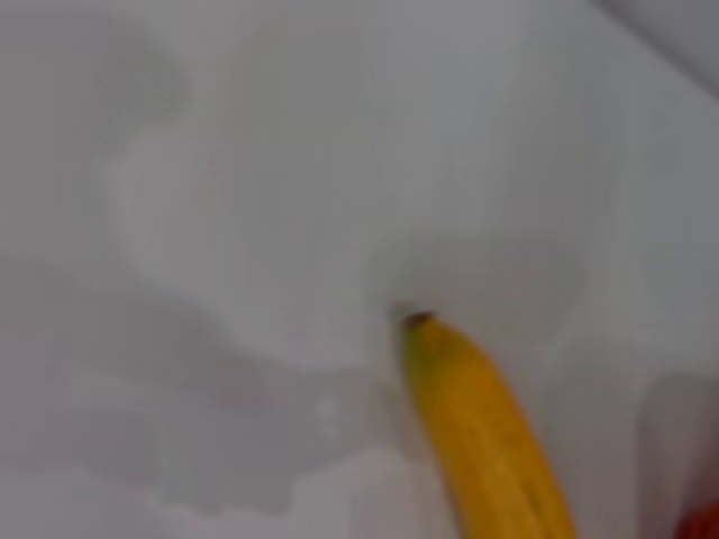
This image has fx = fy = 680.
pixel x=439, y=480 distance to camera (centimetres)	26.6
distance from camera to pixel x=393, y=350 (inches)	10.4
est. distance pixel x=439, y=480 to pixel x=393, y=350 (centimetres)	5.3
